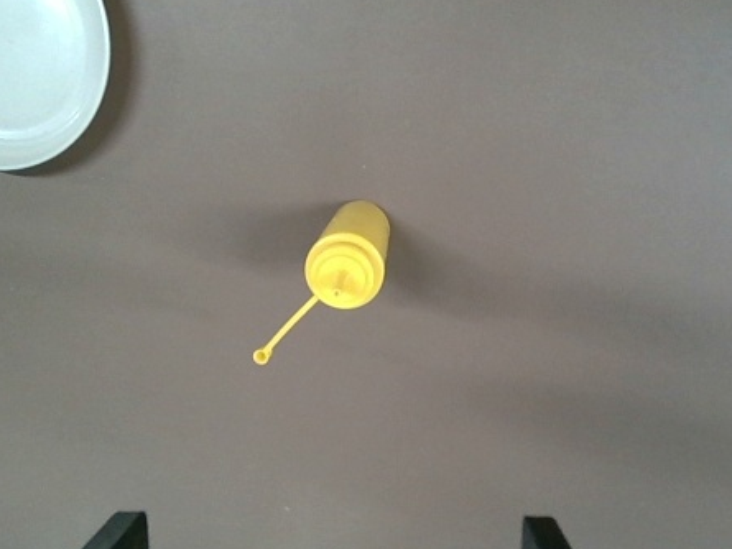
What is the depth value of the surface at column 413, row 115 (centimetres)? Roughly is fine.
48 centimetres, roughly.

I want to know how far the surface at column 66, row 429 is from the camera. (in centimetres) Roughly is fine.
The surface at column 66, row 429 sits about 58 centimetres away.

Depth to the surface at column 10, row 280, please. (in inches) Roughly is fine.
Roughly 22 inches from the viewpoint.

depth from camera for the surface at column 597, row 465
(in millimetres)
Its depth is about 542 millimetres.

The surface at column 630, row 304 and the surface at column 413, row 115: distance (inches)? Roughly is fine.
9 inches

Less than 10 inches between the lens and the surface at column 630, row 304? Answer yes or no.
no

